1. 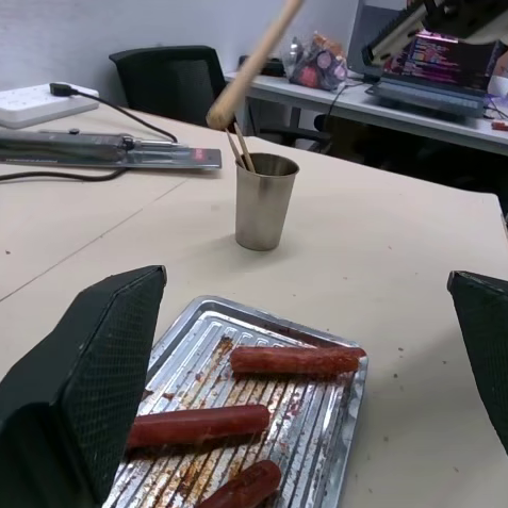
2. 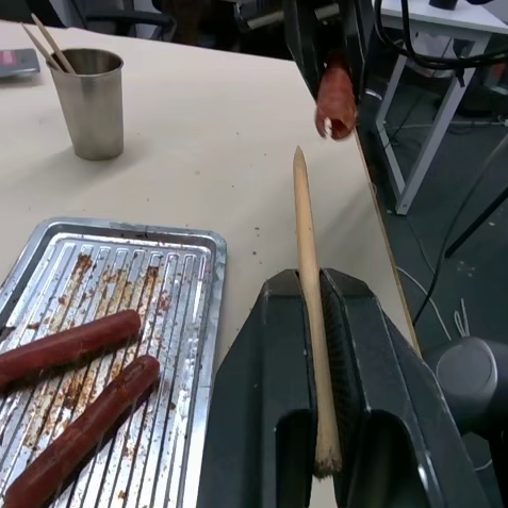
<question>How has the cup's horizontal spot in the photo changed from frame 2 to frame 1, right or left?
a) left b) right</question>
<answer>b) right</answer>
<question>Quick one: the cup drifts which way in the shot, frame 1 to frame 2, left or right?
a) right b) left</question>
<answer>b) left</answer>
